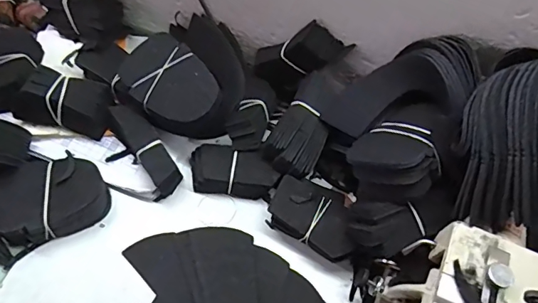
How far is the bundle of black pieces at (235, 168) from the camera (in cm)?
60.9
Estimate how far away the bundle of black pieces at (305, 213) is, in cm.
58.0
